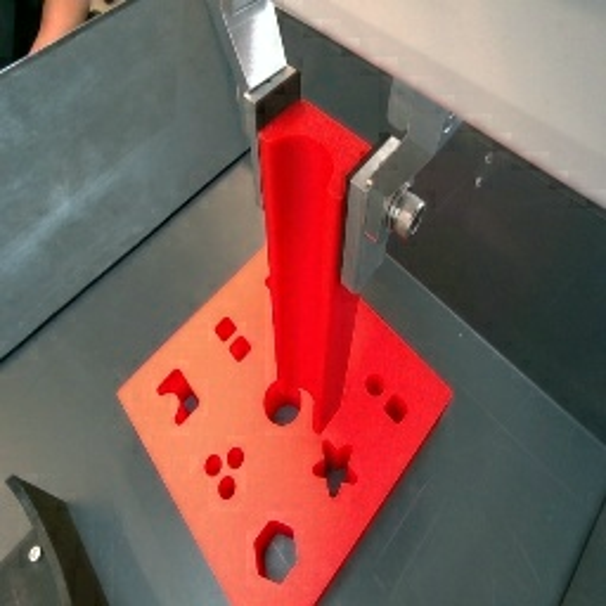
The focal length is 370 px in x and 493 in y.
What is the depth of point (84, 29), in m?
0.474
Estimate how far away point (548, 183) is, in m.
0.299
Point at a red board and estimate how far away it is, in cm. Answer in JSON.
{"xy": [209, 408], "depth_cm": 34.4}
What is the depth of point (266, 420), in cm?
33.6
